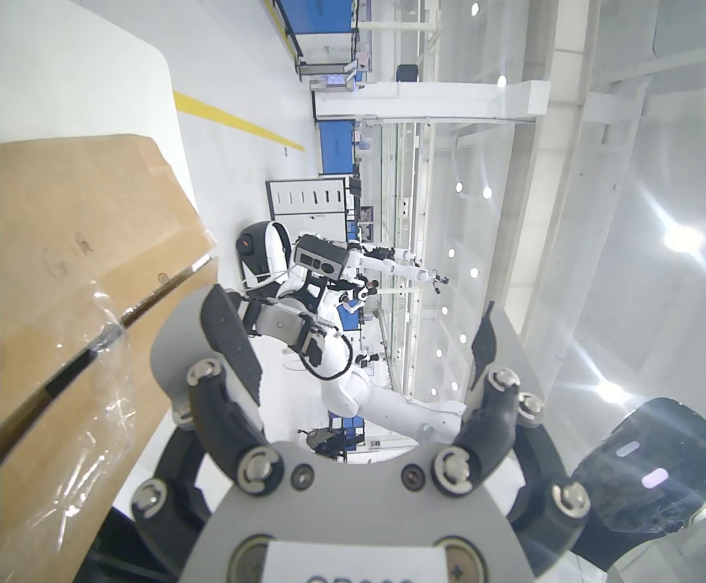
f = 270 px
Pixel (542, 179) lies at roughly 4.65 meters from the camera.
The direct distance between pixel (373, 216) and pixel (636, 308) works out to 5.86 meters.
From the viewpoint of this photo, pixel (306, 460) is 0.06 meters away.
